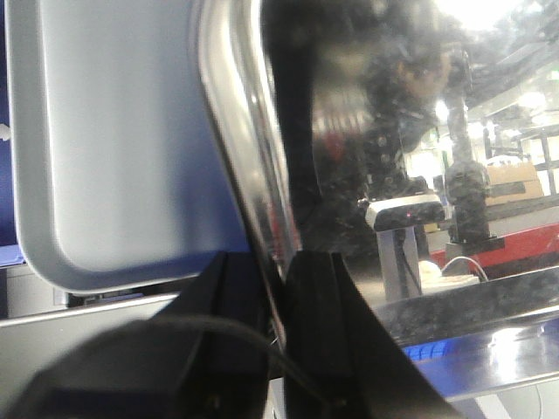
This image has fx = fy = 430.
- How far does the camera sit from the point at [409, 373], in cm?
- 7.0 cm.
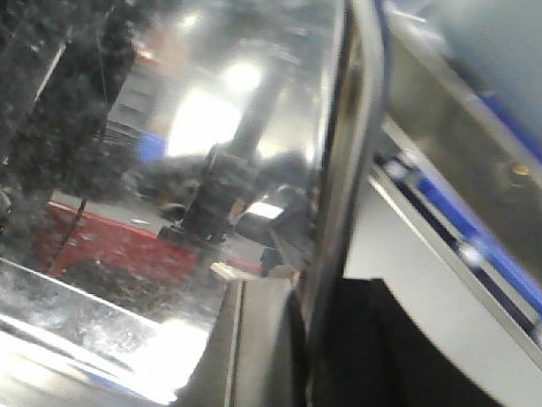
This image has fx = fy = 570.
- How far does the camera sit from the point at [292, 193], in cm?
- 19.1 cm.
